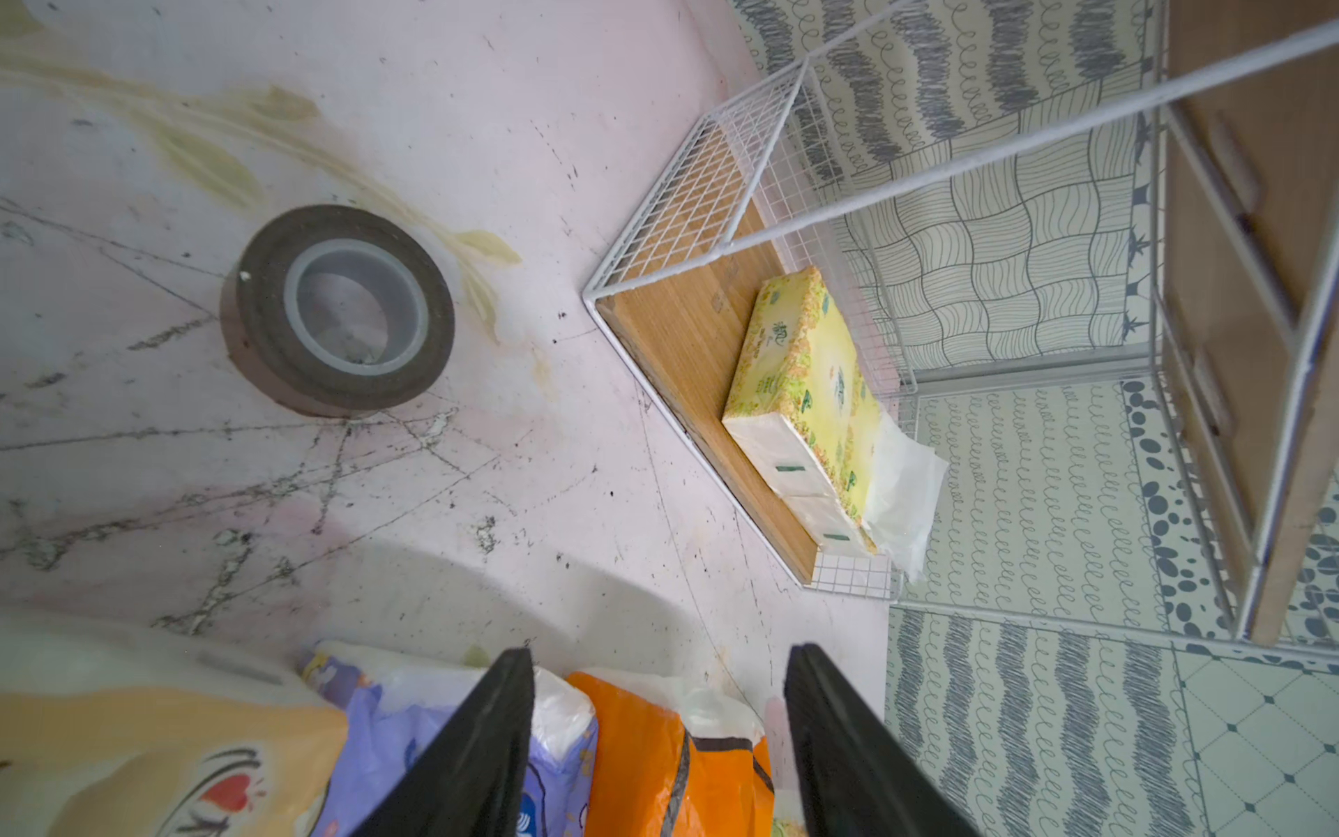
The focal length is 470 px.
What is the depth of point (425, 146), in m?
0.18
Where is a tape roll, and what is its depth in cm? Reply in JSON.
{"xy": [328, 373], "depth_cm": 13.1}
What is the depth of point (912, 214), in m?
0.56
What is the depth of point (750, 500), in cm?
32.5
